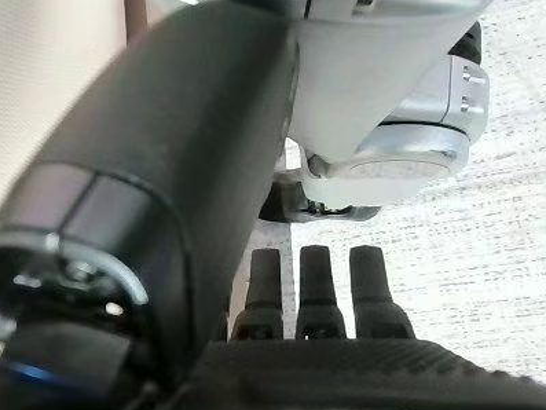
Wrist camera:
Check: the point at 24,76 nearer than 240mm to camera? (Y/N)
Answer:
N
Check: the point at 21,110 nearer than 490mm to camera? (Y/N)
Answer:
Y
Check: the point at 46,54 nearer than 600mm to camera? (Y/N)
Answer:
Y
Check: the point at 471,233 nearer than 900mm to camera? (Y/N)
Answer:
Y
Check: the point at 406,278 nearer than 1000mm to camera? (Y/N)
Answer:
Y
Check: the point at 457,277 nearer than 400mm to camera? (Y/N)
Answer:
N
